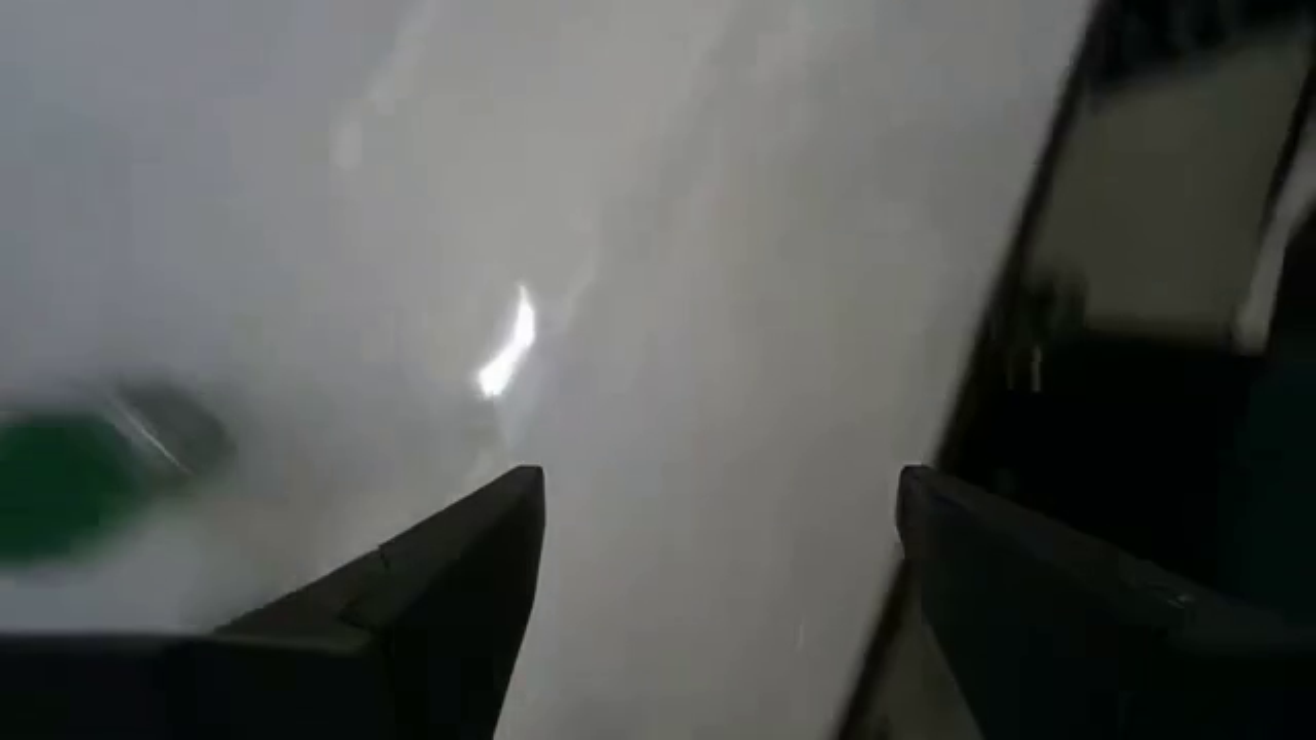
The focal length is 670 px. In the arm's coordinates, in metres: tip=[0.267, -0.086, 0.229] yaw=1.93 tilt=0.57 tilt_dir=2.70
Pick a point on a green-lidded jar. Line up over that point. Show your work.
Green-lidded jar: at (62, 484)
Spot straight below the gripper: (484, 432)
Gap right in the image ≈ -0.127 m
Gap up in the image ≈ -0.007 m
Image right, in the arm's axes = (cos(yaw), sin(yaw)) = (cos(1.93), sin(1.93)) = (-0.352, 0.936)
Image up, in the arm's axes = (-sin(yaw), cos(yaw)) = (-0.936, -0.352)
Move = gap right · image right + gap up · image up = -0.127 · (-0.352, 0.936) + (-0.007) · (-0.936, -0.352) = (0.051, -0.116) m
New position = tip + move = (0.267, -0.086) + (0.051, -0.116) = (0.318, -0.202) m
Distance to move = √(0.051² + (-0.116)²) = 0.127 m
Lined up to begin with (within 0.02 m)? 0.127 ≥ 0.02, so no
